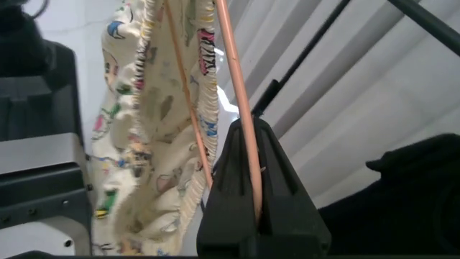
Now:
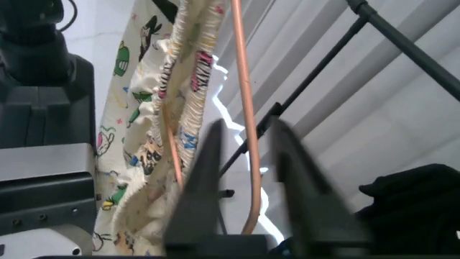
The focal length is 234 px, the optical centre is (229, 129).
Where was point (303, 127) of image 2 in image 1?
[305, 102]
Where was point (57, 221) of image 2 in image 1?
[48, 214]
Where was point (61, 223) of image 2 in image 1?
[52, 215]
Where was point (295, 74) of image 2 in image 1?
[293, 48]
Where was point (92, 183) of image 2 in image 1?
[80, 174]
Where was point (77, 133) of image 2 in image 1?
[61, 123]
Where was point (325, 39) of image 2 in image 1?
[322, 8]
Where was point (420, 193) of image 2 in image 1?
[427, 161]
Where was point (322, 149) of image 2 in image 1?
[325, 123]
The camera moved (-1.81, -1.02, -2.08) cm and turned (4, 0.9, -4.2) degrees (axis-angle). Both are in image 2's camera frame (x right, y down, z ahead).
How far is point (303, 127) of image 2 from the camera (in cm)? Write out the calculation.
In image 1: (305, 102)
Lens distortion: small
Without the rotation = (305, 102) rotated by (-4, -0.9, 4.2) degrees = (302, 124)
Shift in y = 124 - 127 = -3 px, too small to triangulate
Depth by eye: about 120.7 cm
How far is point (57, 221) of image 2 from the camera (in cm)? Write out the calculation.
In image 1: (48, 214)
Lens distortion: small
Without the rotation = (48, 214) rotated by (-4, -0.9, 4.2) degrees = (30, 220)
Shift in x = 30 - 57 = -27 px
Pixels from centre = 30 - 229 = -199 px
Depth = (focal length * move right - pixels from centre * move ahead) / shift = (234 * (-1.81) - (-199) * (-2.08)) / (-27) = (-423.54 - 413.92) / (-27) = -837.46 / (-27) = 31.0 cm
